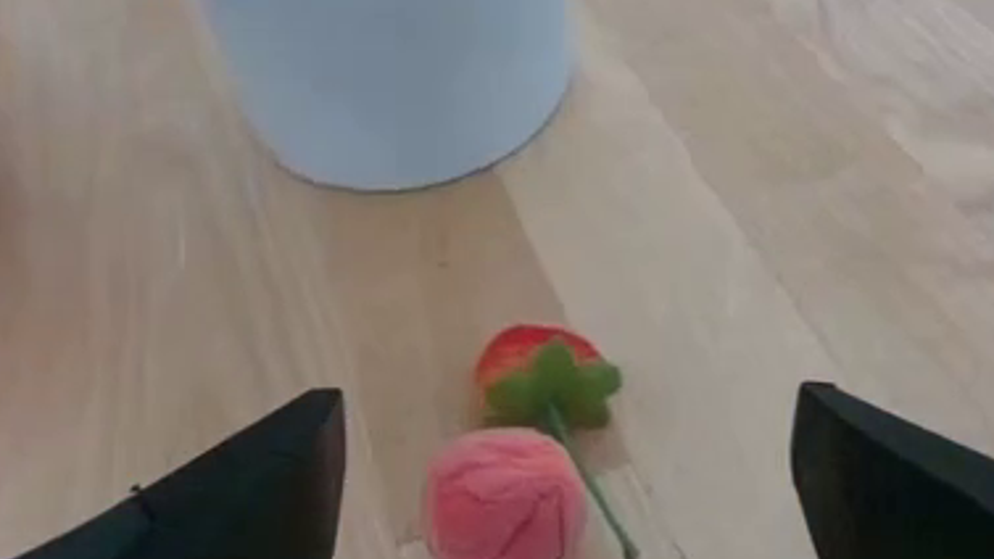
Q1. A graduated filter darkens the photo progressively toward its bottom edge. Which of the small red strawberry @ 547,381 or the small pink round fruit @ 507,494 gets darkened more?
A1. The small pink round fruit

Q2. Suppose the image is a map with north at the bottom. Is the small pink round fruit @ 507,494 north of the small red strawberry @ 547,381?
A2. Yes

